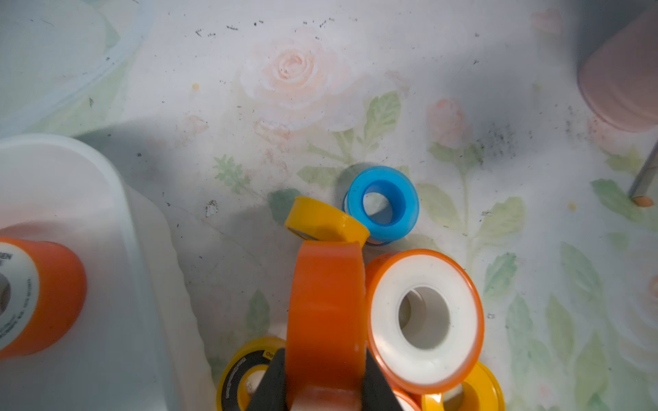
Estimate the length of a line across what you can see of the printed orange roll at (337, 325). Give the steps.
Physical span ≈ 2.5 cm
Endpoints: (287, 324), (366, 327)
Span in pixels = √((366 − 287)² + (327 − 324)²) = 79 px
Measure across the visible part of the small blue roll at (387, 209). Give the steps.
Physical span ≈ 5.3 cm
Endpoints: (360, 172), (405, 235)
Span in pixels = √((405 − 360)² + (235 − 172)²) = 77 px
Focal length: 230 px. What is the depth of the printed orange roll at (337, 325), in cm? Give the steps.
Distance from the camera = focal length × physical span ÷ span in pixels = 230 × 2.5 ÷ 79 = 7.3 cm
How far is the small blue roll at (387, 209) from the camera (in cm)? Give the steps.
Distance from the camera = focal length × physical span ÷ span in pixels = 230 × 5.3 ÷ 77 = 15.8 cm
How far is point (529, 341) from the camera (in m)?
0.179
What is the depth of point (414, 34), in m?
0.228
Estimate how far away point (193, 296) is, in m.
0.166
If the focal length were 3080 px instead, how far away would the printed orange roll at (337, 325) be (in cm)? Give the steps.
Distance from the camera = focal length × physical span ÷ span in pixels = 3080 × 2.5 ÷ 79 = 97.5 cm
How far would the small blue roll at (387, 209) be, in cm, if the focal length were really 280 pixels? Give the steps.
Distance from the camera = focal length × physical span ÷ span in pixels = 280 × 5.3 ÷ 77 = 19.3 cm
